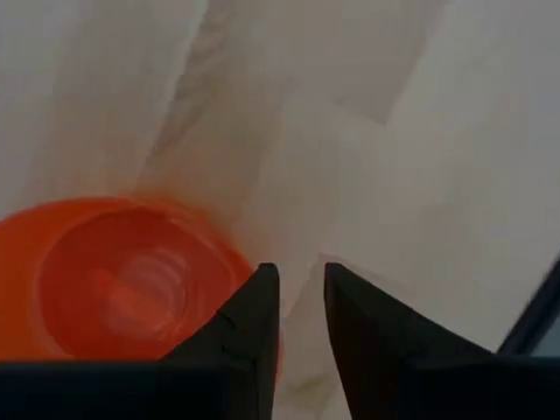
Robot, how far are your fingertips from the small orange bowl at x=92, y=292?
A: 10.4 centimetres B: 16.1 centimetres

A

